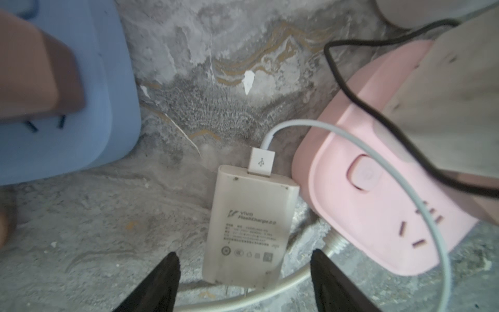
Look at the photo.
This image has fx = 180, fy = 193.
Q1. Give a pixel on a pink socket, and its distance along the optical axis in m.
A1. <378, 205>, 0.09 m

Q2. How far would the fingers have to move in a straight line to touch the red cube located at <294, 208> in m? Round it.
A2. I'd need a view that shows the red cube, and this one doesn't.

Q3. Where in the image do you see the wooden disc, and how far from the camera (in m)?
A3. I don't see any wooden disc in this image.

